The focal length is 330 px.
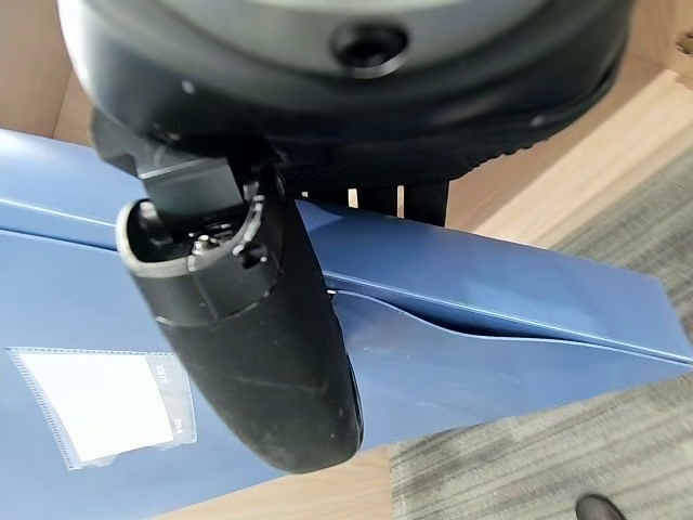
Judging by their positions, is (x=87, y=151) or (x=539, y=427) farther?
(x=539, y=427)

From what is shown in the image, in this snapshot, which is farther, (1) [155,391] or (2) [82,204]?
(1) [155,391]

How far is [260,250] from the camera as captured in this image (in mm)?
65

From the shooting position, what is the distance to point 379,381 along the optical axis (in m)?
0.149

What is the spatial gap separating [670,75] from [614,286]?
0.737 meters

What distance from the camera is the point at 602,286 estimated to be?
137 millimetres

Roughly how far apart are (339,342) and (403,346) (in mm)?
39

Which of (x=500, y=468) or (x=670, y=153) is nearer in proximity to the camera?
(x=670, y=153)

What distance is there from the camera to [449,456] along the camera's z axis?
2.910 feet

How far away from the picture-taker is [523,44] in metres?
0.049

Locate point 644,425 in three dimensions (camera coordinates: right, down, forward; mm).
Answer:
(521, 268, 564)

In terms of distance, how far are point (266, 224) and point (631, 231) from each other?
2.680 ft

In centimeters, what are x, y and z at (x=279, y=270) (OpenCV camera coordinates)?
(-1.4, 0.0, 7.0)

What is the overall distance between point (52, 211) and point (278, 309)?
79 mm

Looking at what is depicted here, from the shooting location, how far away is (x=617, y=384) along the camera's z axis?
0.553 ft

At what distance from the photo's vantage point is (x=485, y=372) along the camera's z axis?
143 millimetres

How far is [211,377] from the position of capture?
0.083 m

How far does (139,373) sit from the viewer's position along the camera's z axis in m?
0.175

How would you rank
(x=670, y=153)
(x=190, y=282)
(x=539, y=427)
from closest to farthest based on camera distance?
(x=190, y=282) → (x=670, y=153) → (x=539, y=427)

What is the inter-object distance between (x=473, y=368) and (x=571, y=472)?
0.739m

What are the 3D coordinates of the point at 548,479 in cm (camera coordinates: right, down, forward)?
(42.0, 43.1, 67.5)

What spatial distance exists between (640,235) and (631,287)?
0.661 meters

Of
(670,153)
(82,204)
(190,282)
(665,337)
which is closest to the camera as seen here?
(190,282)
